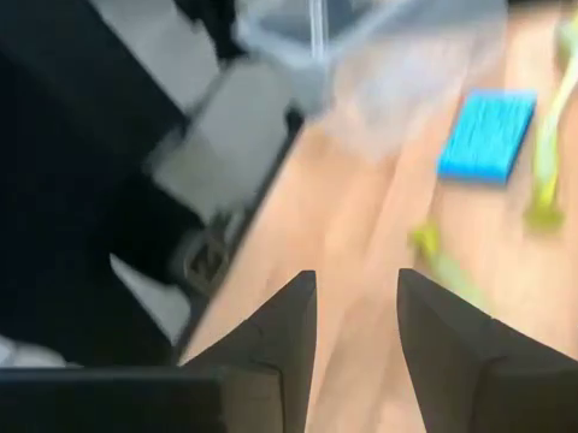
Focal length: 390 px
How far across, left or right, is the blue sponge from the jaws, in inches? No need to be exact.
right: 5 inches
